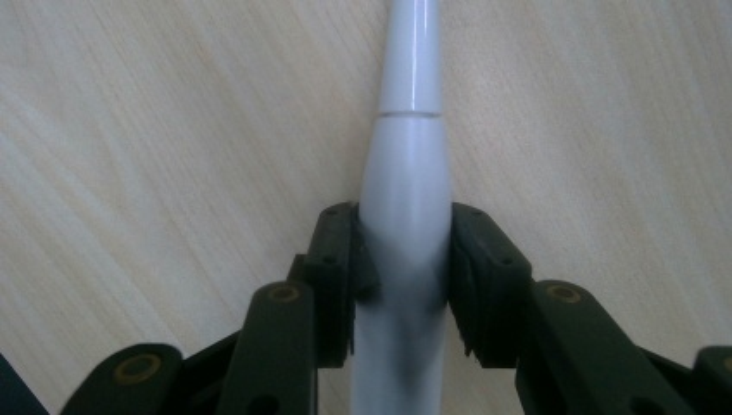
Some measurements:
Prompt: Find the distance between the spot at column 420, row 18 and the long white plastic electric toothbrush @ column 406, row 184.
Response: 4 cm

Prompt: I need the depth offset of the spot at column 97, row 279 relative to the long white plastic electric toothbrush @ column 406, row 184, please.
Response: 4 cm

Prompt: Need depth of the spot at column 420, row 18 from the camera.
Response: 8 cm

Prompt: Calculate the distance from the spot at column 185, row 87 to the spot at column 399, row 268.
Response: 8 cm

Prompt: How far apart are the spot at column 608, row 132 and the spot at column 277, row 31 in real space, point to point?
Response: 10 cm

Prompt: Tell me how far it is between the spot at column 587, row 248 and the spot at column 97, row 279.
Response: 16 cm

Prompt: The spot at column 185, row 87 — depth?
Response: 11 cm

Prompt: Depth reading at the spot at column 277, row 31?
Response: 11 cm

